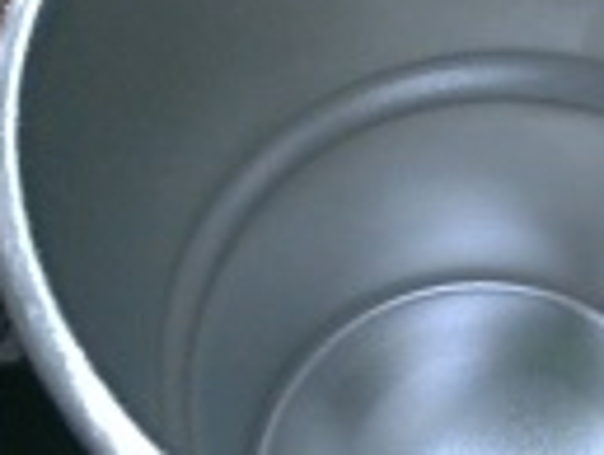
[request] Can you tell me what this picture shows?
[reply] It's a close, slightly blurry look down into an empty, round, grey metallic container with a shiny rim and a raised ring around its inner wall.
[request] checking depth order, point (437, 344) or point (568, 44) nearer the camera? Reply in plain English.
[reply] For point (437, 344) versus point (568, 44), closer to the camera is point (568, 44).
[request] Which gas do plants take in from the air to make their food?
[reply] Carbon dioxide
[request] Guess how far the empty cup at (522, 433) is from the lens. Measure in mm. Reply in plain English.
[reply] The empty cup at (522, 433) has a depth from the camera of 118 mm.
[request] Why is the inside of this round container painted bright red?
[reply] It isn't red; the inside is a silvery grey.
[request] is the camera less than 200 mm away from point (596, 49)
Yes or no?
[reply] yes
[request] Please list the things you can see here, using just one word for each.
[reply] Container
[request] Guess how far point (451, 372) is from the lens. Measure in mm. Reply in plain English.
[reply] The camera is separated from point (451, 372) by 123 mm.
